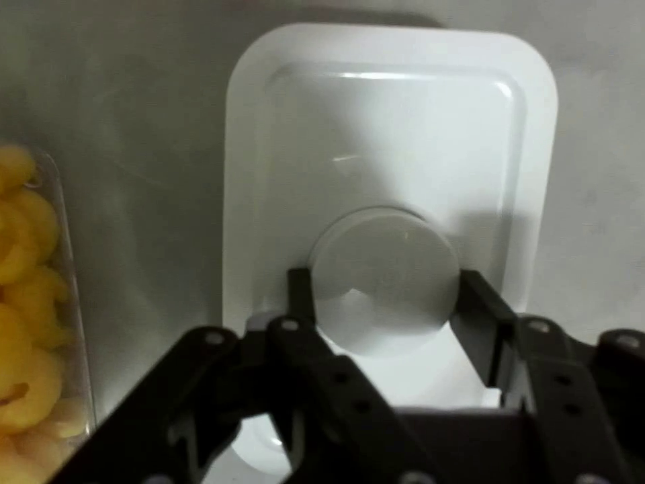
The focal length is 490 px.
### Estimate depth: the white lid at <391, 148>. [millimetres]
Approximately 165 mm.

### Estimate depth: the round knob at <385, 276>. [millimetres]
165 mm or so.

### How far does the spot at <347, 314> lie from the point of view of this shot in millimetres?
Approximately 167 mm.

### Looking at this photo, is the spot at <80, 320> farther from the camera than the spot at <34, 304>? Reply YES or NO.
YES

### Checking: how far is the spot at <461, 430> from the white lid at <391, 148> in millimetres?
Best guess: 98 mm.

